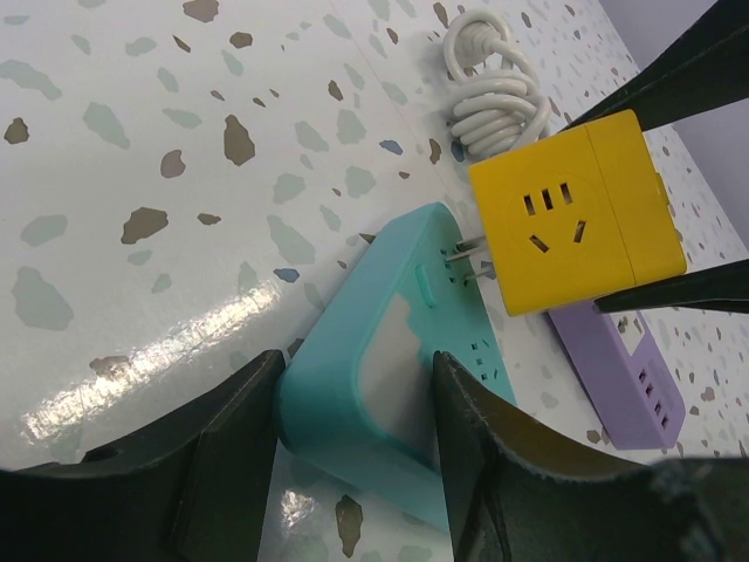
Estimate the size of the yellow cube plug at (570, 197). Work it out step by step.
Real size ≈ 5.7 cm
Edges: (553, 136), (598, 295)
Apparent size = √((598 - 553)² + (295 - 136)²) = 165 px
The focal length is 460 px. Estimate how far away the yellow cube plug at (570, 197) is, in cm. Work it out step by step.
Depth = focal length × real size / apparent size = 460 × 5.7 / 165 = 15.9 cm
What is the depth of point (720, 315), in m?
0.469
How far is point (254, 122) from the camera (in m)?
0.207
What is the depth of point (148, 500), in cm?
5.7
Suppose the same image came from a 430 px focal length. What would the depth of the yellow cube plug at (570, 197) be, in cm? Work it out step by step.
Depth = focal length × real size / apparent size = 430 × 5.7 / 165 = 14.9 cm
